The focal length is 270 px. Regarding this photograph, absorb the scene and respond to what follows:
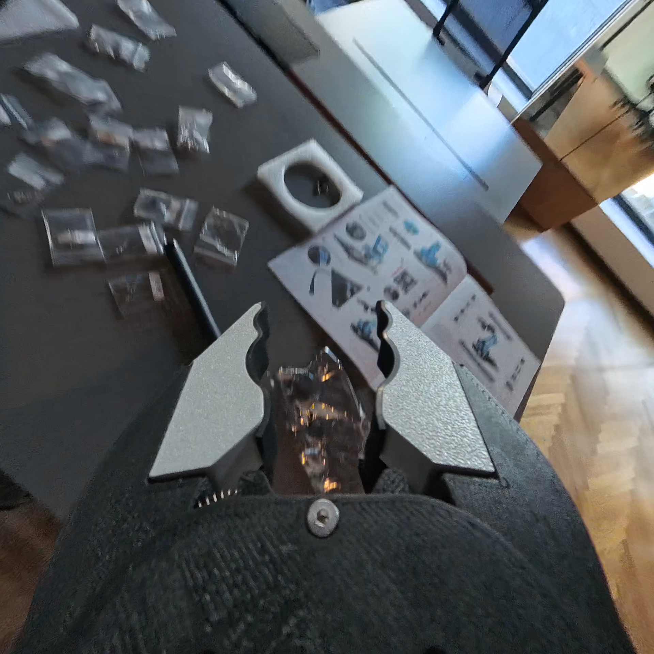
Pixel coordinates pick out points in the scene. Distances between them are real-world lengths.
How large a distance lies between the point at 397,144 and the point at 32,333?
1.966ft

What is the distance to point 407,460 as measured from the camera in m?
0.067

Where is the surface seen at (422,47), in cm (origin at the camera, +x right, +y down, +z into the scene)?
(49.6, -144.9, 142.4)

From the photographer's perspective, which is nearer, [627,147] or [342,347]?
[342,347]

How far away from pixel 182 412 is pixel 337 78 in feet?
2.138

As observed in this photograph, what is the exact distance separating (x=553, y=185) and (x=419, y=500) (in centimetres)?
315.6

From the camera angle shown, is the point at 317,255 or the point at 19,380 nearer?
the point at 19,380

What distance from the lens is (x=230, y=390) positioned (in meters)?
0.082

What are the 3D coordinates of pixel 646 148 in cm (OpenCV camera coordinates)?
(216.1, -121.1, 185.7)

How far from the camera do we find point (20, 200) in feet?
0.906

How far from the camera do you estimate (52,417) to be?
0.242m

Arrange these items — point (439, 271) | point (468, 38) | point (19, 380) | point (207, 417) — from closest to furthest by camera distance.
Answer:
1. point (207, 417)
2. point (19, 380)
3. point (439, 271)
4. point (468, 38)

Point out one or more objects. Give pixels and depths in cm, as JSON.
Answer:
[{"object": "crinkled shiny dark bag", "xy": [318, 407], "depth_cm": 31.0}, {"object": "black rod", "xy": [192, 286], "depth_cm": 30.1}, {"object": "unfolded picture sheet", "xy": [371, 254], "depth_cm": 41.9}]

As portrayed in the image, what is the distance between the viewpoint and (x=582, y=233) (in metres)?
2.659

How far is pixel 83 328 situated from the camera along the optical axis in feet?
0.877

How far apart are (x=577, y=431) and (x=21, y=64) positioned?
3003 mm

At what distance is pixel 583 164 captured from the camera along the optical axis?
2096 millimetres

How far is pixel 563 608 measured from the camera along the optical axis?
1.62 inches
